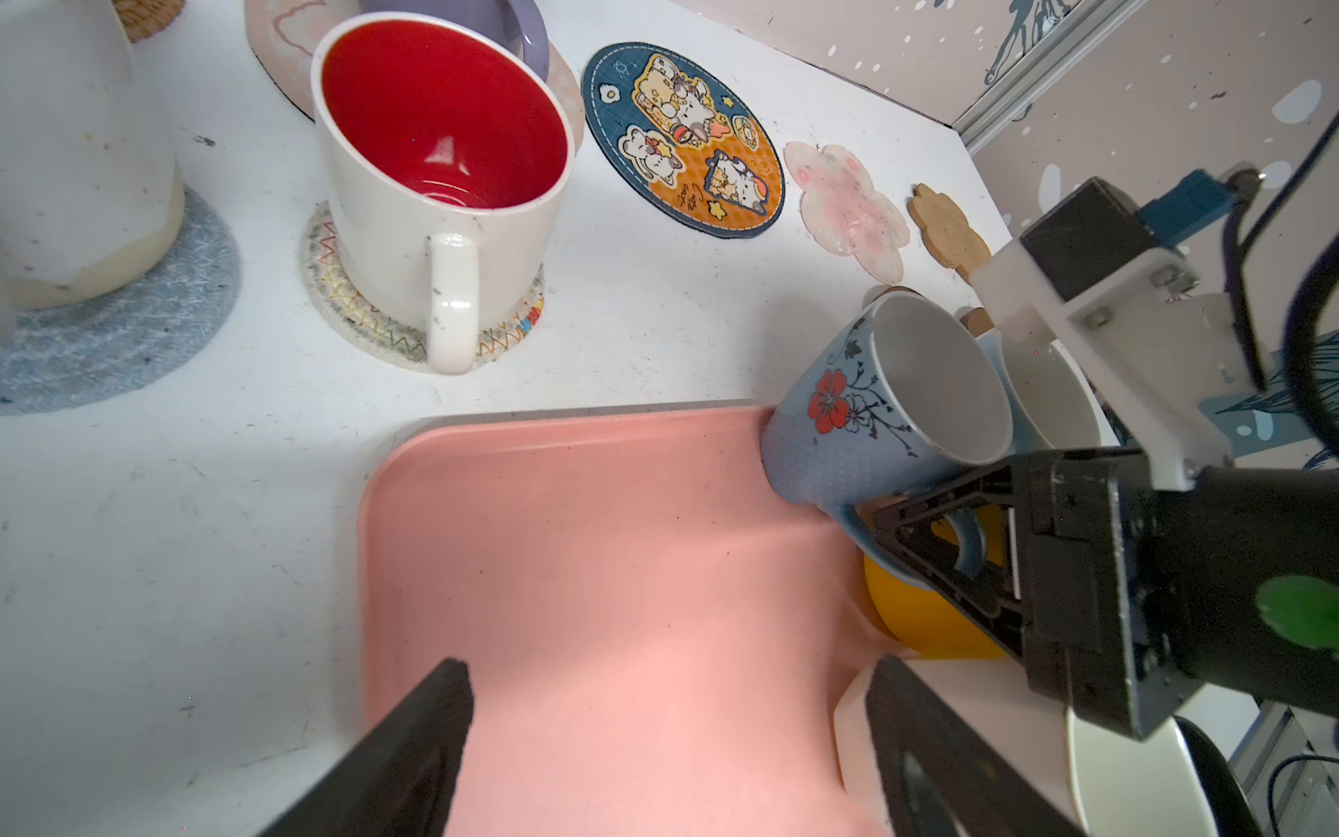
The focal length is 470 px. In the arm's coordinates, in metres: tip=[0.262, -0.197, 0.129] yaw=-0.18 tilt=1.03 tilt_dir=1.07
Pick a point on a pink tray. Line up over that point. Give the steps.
Pink tray: pixel (653, 608)
Going straight down, the gripper lands at: (533, 673)
Gap right in the image ≈ 0.052 m
Gap up in the image ≈ 0.024 m
Image right, in the arm's axes = (cos(yaw), sin(yaw)) = (cos(-0.18), sin(-0.18)) = (0.984, -0.179)
Image up, in the arm's axes = (-sin(yaw), cos(yaw)) = (0.179, 0.984)
Move = gap right · image right + gap up · image up = 0.052 · (0.984, -0.179) + 0.024 · (0.179, 0.984) = (0.055, 0.014) m
New position = tip + move = (0.262, -0.197) + (0.055, 0.014) = (0.317, -0.183) m
Distance to move = √(0.055² + 0.014²) = 0.057 m
Lined up already (within 0.02 m)? 0.057 ≥ 0.02, so no
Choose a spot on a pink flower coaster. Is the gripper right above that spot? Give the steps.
Pink flower coaster: pixel (853, 219)
Going straight down, the gripper lands at: (533, 673)
Gap right in the image ≈ 0.250 m
Gap up in the image ≈ 0.348 m
Image right, in the arm's axes = (cos(yaw), sin(yaw)) = (cos(-0.18), sin(-0.18)) = (0.984, -0.179)
Image up, in the arm's axes = (-sin(yaw), cos(yaw)) = (0.179, 0.984)
Move = gap right · image right + gap up · image up = 0.250 · (0.984, -0.179) + 0.348 · (0.179, 0.984) = (0.308, 0.298) m
New position = tip + move = (0.262, -0.197) + (0.308, 0.298) = (0.570, 0.101) m
Distance to move = √(0.308² + 0.298²) = 0.429 m
Lined up (within 0.02 m)? 0.429 ≥ 0.02, so no
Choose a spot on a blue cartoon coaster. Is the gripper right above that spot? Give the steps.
Blue cartoon coaster: pixel (681, 137)
Going straight down, the gripper lands at: (533, 673)
Gap right in the image ≈ 0.069 m
Gap up in the image ≈ 0.342 m
Image right, in the arm's axes = (cos(yaw), sin(yaw)) = (cos(-0.18), sin(-0.18)) = (0.984, -0.179)
Image up, in the arm's axes = (-sin(yaw), cos(yaw)) = (0.179, 0.984)
Move = gap right · image right + gap up · image up = 0.069 · (0.984, -0.179) + 0.342 · (0.179, 0.984) = (0.129, 0.324) m
New position = tip + move = (0.262, -0.197) + (0.129, 0.324) = (0.391, 0.127) m
Distance to move = √(0.129² + 0.324²) = 0.349 m
Lined up (within 0.02 m)? 0.349 ≥ 0.02, so no
